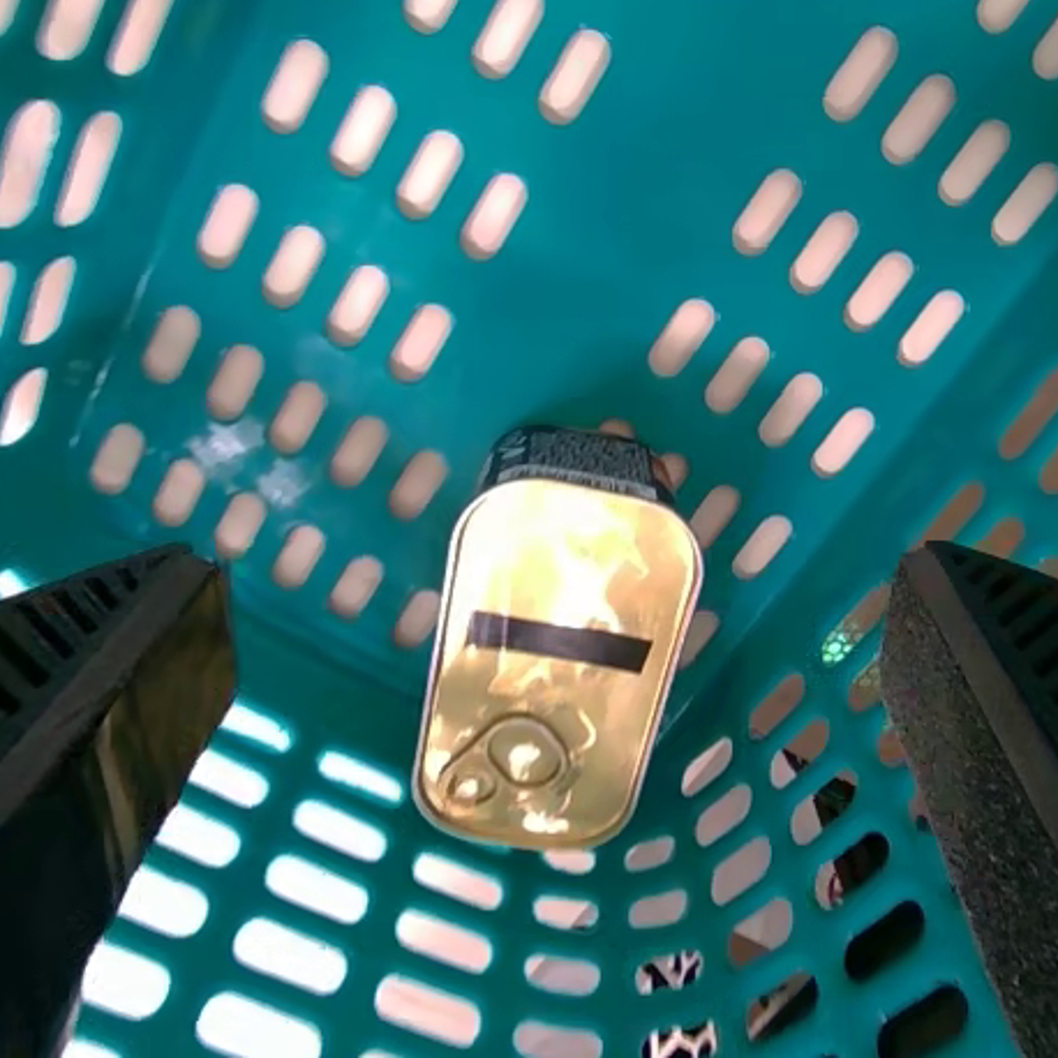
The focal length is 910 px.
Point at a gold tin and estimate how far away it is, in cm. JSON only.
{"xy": [557, 687], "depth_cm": 21.4}
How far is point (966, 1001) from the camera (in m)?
0.156
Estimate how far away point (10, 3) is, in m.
0.141
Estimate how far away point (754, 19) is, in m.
0.206
